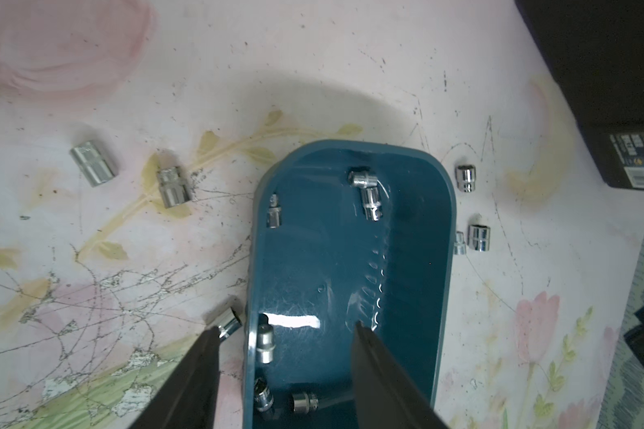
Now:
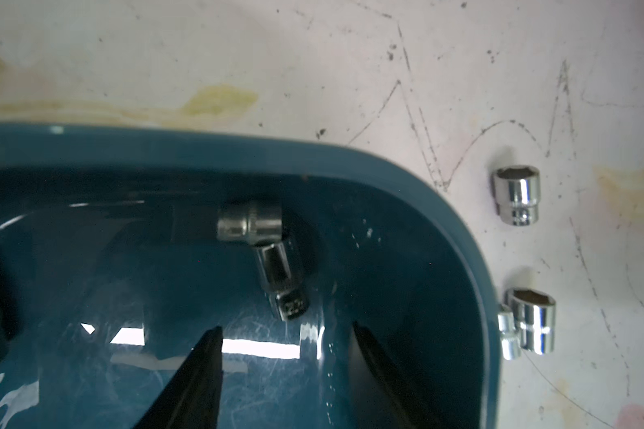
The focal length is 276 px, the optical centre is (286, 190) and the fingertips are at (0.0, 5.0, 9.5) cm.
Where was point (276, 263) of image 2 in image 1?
[375, 195]
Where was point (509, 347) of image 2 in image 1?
[460, 248]
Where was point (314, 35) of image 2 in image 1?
[385, 103]
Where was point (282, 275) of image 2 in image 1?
[377, 200]
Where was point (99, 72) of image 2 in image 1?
[310, 116]
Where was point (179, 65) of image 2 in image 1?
[336, 115]
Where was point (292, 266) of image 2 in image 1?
[379, 197]
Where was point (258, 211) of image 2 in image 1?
[368, 173]
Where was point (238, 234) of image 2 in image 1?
[361, 182]
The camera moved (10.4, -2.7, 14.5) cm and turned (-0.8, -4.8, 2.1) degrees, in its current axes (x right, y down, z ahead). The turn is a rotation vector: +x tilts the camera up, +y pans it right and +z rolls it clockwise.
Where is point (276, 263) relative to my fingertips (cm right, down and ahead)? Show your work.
In image 1: (375, 195)
Lens distortion: small
With the camera's turn undone = (375, 195) rotated by (0.8, 4.8, -2.1) degrees = (401, 187)
Shift in x = 401 - 276 = 125 px
Pixels from centre = 401 - 286 = 115 px
Depth = (focal length × move right - pixels from centre × move ahead) / shift = (276 × 10.4 - 115 × 14.5) / 125 = (2870.4 - 1667.5) / 125 = 1202.9 / 125 = 9.6 cm
Right of the camera = (x - centre x) × depth / focal length = (276 - 286) × 9.6 / 276 = -0.3 cm
Down from the camera = (y - centre y) × depth / focal length = (263 - 190) × 9.6 / 276 = 2.5 cm
Offset = (right, down, depth) - fingertips = (-0.3, 2.5, 9.6) - (0.0, 5.0, 9.5) = (-0.3, -2.5, 0.1) cm
Is that point where the fingertips would close? no
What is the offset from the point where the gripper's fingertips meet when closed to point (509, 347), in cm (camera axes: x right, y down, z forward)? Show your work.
In image 1: (460, 248)
Lens distortion: small
With the camera's turn undone = (460, 248) rotated by (0.8, 4.8, -2.1) degrees = (496, 240)
Shift in y = 240 - 347 = -107 px
Pixels from centre = 240 - 190 = 50 px
Depth = (focal length × move down - pixels from centre × move ahead) / shift = (276 × (-2.7) - 50 × 14.5) / (-107) = (-745.2 - 725) / (-107) = -1470.2 / (-107) = 13.7 cm
Right of the camera ≈ 11.1 cm
Down from the camera ≈ 7.4 cm
Offset = (right, down, depth) - fingertips = (11.1, 7.4, 13.7) - (0.0, 5.0, 9.5) = (11.1, 2.4, 4.2) cm
Is that point where the fingertips would close? no
